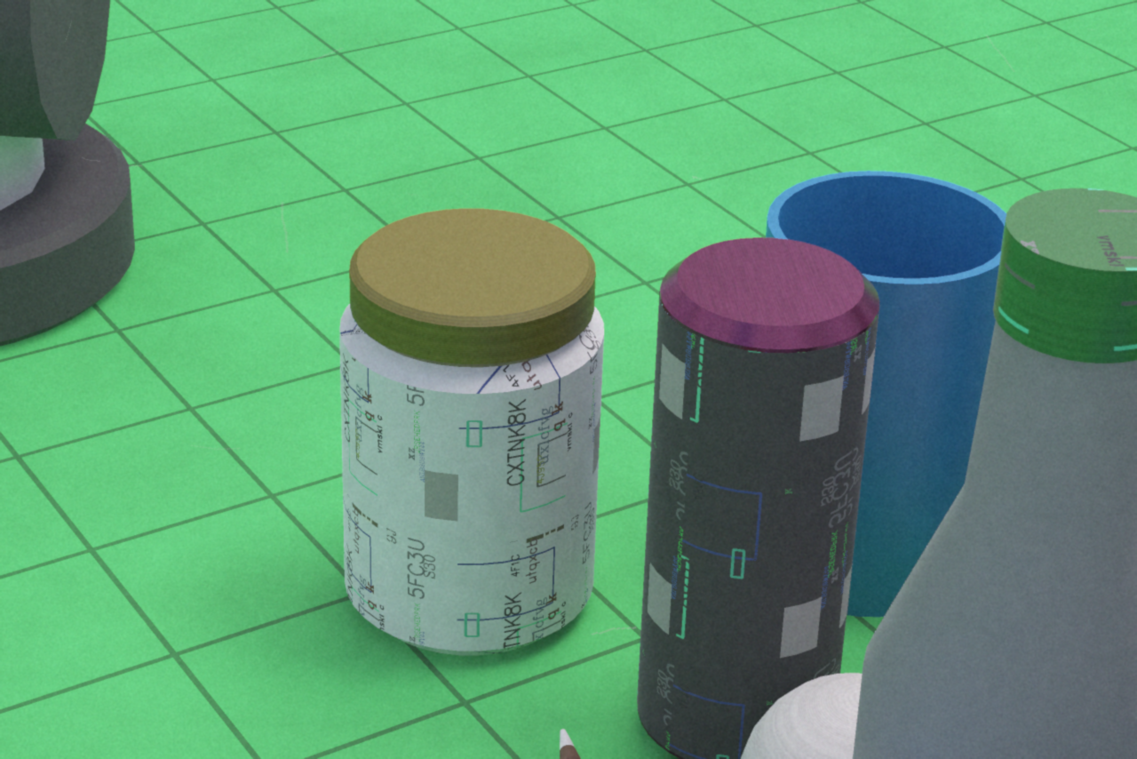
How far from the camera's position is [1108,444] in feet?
1.339

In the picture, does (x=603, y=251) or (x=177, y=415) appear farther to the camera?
(x=603, y=251)

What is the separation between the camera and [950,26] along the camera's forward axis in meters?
1.088

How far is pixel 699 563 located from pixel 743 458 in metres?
0.035

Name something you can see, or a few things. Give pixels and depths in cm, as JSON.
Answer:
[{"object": "jar", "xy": [470, 429], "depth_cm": 63.7}]

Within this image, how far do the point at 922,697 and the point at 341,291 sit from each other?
45.8 cm

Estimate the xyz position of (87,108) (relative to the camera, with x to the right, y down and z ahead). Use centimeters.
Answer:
(-16.4, -9.2, 84.0)

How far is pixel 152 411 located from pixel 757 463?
26.8 cm

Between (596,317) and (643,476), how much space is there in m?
0.110

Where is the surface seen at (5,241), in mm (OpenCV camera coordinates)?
(-185, -45, 810)

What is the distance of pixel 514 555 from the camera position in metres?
0.660

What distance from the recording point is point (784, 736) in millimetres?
577

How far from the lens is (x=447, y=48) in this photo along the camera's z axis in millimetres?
1050

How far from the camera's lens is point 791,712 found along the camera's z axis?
1.907 feet

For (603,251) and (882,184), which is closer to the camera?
(882,184)

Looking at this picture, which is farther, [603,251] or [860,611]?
[603,251]

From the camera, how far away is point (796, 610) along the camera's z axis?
2.005ft

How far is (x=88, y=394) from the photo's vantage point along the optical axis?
79.6 cm
